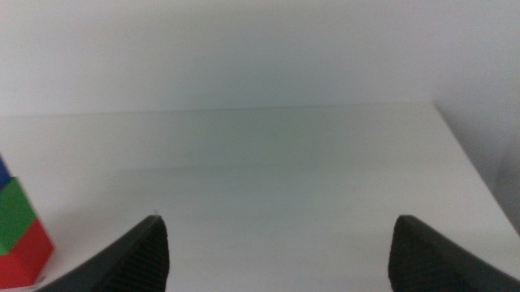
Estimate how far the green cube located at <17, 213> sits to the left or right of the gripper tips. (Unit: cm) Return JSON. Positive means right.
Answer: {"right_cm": -23.1}
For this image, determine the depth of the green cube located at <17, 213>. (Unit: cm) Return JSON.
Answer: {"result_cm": 34.3}
